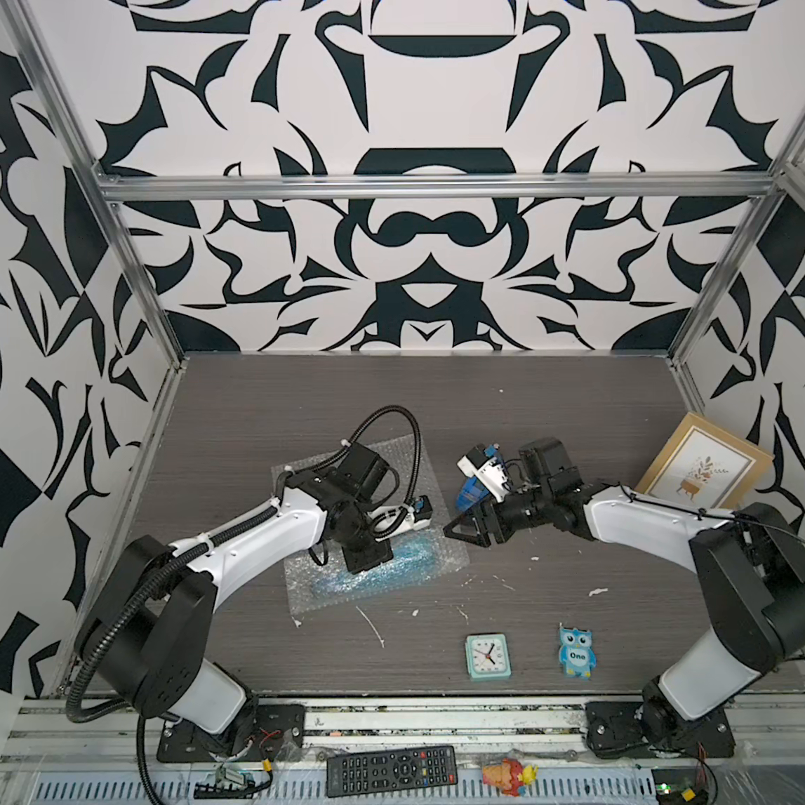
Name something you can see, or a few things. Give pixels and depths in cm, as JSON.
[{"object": "blue owl figurine", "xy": [577, 654], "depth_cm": 81.2}, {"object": "small teal alarm clock", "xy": [487, 652], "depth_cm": 80.7}]
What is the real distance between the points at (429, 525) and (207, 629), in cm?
41.1
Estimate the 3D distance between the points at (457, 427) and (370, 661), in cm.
47.6
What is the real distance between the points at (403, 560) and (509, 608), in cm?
19.3
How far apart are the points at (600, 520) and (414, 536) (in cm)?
31.3
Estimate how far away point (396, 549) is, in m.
0.872
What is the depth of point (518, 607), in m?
0.876
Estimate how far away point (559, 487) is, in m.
0.746
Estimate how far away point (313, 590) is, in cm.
83.7
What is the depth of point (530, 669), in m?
0.814
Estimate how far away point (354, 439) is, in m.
0.732
